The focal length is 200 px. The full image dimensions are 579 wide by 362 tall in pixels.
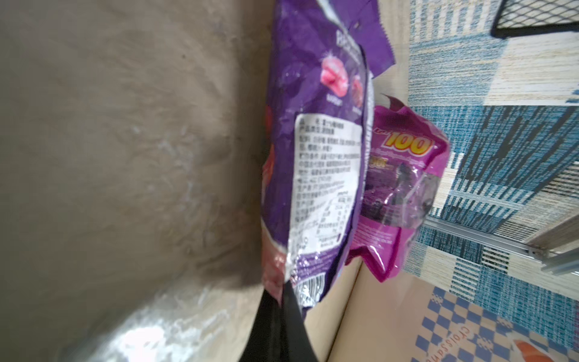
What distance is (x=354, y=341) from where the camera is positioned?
0.289 meters

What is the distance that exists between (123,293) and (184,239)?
22 millimetres

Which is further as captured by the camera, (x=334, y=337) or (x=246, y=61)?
(x=334, y=337)

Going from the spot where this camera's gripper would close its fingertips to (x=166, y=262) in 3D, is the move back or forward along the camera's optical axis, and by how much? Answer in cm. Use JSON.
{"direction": "back", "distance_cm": 2.2}

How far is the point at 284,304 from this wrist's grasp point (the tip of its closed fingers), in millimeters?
21

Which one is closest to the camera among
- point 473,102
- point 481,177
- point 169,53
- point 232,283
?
point 169,53

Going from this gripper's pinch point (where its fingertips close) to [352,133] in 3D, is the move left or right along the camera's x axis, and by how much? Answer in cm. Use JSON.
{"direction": "right", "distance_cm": 3.3}

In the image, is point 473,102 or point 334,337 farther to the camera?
point 473,102

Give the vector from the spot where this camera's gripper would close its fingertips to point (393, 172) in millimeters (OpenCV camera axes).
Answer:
(95, -53, 71)

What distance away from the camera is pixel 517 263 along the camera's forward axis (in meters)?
0.640

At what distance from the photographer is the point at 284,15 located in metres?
0.066

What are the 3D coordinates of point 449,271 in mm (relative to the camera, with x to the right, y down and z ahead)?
(602, 316, 706)

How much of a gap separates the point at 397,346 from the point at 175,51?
0.357 metres

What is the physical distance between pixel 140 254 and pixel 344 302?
313mm

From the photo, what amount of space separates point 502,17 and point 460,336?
29.6 centimetres

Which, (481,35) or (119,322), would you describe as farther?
(481,35)

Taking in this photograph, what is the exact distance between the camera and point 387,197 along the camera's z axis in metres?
0.164

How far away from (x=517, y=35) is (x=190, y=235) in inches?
9.40

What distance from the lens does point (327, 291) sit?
0.103 meters

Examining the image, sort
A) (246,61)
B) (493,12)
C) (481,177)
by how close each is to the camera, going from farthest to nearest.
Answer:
1. (481,177)
2. (493,12)
3. (246,61)

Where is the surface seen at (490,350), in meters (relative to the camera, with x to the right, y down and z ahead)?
(0.226, 0.174, 0.216)

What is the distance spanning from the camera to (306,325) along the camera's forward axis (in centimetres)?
19.9

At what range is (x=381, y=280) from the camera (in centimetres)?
17.0

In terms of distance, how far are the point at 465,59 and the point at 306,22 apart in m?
0.373

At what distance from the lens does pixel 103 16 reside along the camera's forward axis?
1.86 inches

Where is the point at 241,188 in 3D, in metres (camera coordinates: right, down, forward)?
(-0.017, 0.005, 0.091)

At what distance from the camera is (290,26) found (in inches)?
2.62
